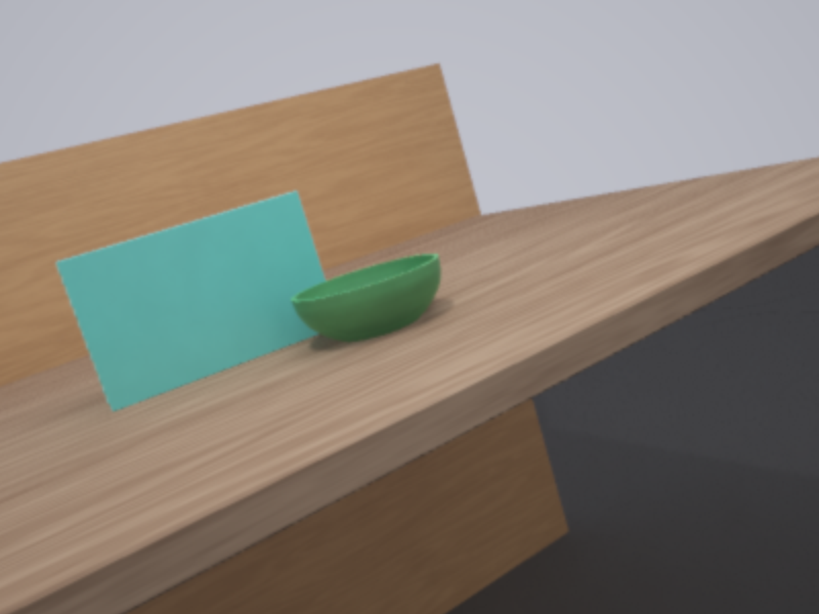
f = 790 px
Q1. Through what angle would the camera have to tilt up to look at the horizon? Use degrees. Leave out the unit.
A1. 10

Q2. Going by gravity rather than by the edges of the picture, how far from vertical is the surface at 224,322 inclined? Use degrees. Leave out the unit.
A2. 0

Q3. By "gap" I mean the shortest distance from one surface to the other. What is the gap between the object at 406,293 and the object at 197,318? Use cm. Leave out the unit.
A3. 1

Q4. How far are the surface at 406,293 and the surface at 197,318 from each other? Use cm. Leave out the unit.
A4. 22

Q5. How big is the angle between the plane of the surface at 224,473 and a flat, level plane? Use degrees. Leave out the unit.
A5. 0

